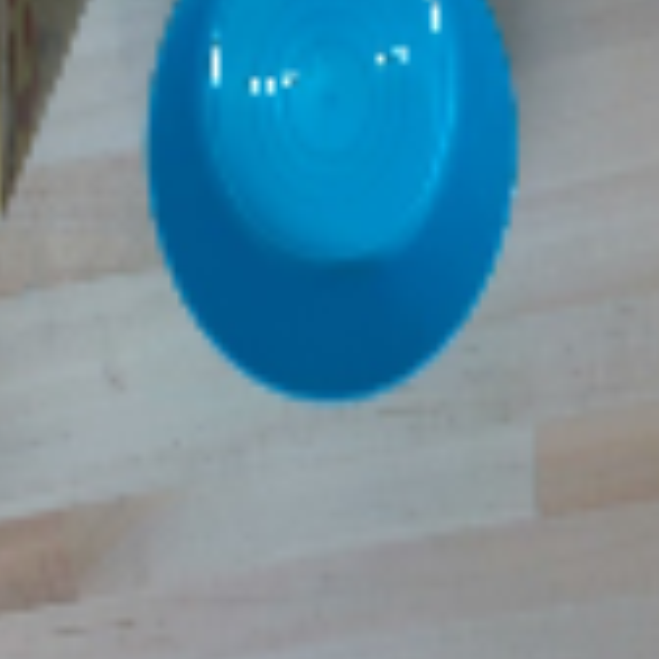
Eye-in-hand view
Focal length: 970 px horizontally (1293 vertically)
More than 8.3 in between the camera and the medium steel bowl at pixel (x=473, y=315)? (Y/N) Medium steel bowl not visible
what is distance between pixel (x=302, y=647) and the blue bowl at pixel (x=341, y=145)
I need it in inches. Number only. 7.1
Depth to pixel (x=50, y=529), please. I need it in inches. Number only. 17.0
